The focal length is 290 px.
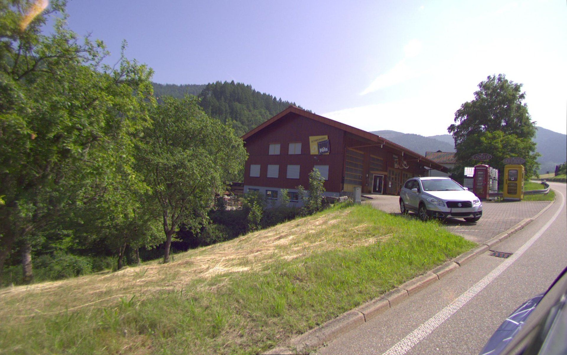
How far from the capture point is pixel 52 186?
6275 mm

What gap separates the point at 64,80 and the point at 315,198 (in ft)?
56.5

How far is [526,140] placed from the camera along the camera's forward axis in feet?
162

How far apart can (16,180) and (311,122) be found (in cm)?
2822

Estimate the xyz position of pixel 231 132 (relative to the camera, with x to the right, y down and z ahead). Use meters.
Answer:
(-2.26, -1.87, 13.68)

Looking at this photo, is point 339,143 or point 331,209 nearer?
point 331,209

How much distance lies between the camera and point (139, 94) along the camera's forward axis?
601 cm

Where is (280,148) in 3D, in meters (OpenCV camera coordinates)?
(0.11, -2.91, 34.93)

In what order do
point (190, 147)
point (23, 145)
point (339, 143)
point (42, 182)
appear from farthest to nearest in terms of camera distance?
point (339, 143)
point (190, 147)
point (42, 182)
point (23, 145)

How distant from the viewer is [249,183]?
1496 inches

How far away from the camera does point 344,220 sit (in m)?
10.1

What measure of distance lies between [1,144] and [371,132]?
2540 cm

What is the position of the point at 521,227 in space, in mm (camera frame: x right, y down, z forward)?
(7224, 1524, 8767)

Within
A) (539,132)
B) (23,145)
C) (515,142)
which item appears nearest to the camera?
(23,145)

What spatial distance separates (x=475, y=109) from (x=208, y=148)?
2206 inches

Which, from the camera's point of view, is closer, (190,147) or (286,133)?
(190,147)

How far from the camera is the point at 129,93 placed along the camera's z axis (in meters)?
6.03

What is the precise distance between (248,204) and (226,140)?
15327mm

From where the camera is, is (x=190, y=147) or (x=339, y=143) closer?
(x=190, y=147)

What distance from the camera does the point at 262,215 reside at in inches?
1066

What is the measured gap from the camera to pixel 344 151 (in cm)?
2966

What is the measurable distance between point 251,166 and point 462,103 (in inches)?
1864

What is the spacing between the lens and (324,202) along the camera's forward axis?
22466 millimetres
